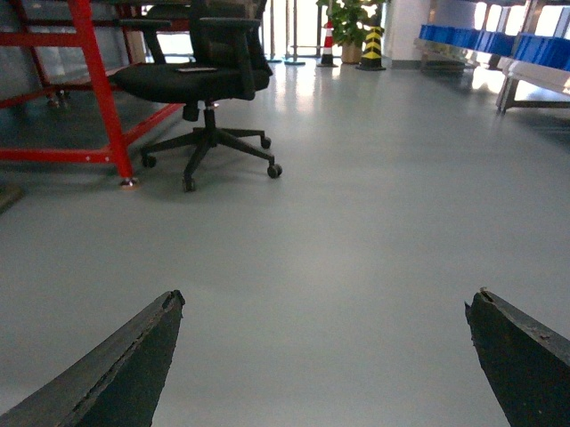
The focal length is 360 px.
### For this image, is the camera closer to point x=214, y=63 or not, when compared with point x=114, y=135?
no

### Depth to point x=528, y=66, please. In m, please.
Approximately 2.08 meters.

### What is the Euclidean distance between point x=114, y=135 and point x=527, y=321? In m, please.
Around 1.53 meters, point to point.

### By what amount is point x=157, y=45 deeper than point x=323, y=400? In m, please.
Approximately 0.89 meters.

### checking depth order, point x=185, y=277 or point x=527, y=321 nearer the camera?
Should be point x=527, y=321.

